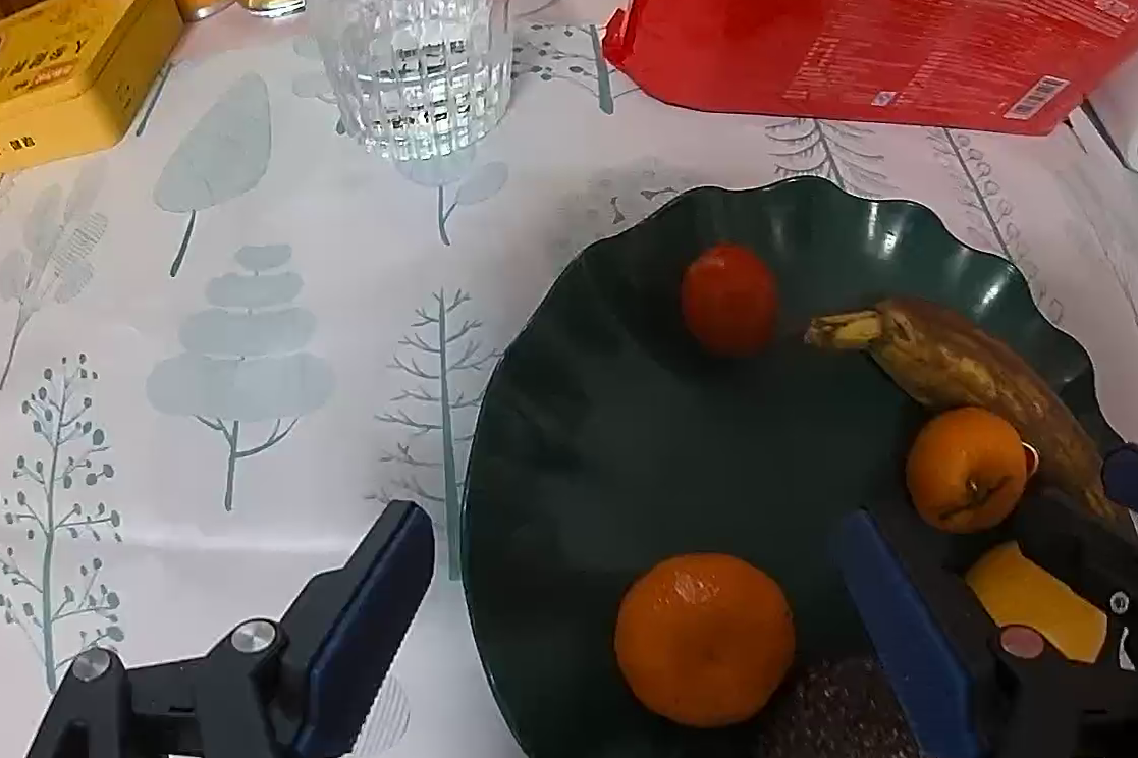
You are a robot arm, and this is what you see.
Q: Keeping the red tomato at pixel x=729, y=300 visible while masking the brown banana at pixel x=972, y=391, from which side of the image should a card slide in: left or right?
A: Right.
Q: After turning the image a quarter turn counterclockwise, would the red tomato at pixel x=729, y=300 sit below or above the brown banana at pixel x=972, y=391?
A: Below.
